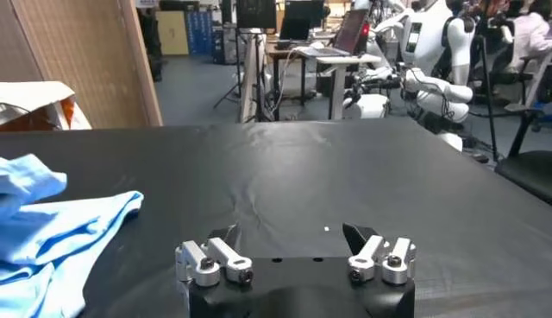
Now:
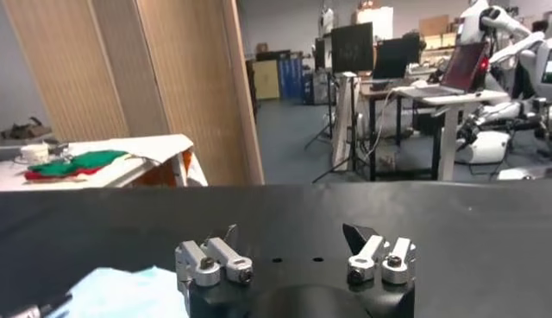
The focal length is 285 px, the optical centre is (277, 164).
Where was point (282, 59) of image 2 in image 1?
[190, 11]
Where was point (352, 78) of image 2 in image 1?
[257, 34]
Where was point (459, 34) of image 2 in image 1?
[353, 2]
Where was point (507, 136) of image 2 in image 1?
[386, 99]
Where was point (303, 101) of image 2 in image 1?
[213, 60]
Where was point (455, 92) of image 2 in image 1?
[343, 54]
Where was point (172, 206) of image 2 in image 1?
[39, 147]
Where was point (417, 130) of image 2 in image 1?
[320, 93]
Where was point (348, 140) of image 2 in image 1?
[253, 98]
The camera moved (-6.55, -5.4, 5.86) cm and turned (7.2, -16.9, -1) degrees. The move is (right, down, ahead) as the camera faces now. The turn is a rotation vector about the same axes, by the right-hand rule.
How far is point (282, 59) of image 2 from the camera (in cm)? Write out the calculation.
In image 1: (190, 11)
Lens distortion: small
Without the rotation = (190, 11) rotated by (-7.2, 16.9, 1) degrees = (281, 59)
Parallax in x = 281 - 282 = -1 px, too small to triangulate
Estimated depth ≈ 644.0 cm
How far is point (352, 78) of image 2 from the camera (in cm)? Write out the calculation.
In image 1: (257, 34)
Lens distortion: small
Without the rotation = (257, 34) rotated by (-7.2, 16.9, 1) degrees = (343, 73)
Parallax in x = 343 - 352 = -9 px, too small to triangulate
Estimated depth ≈ 214.9 cm
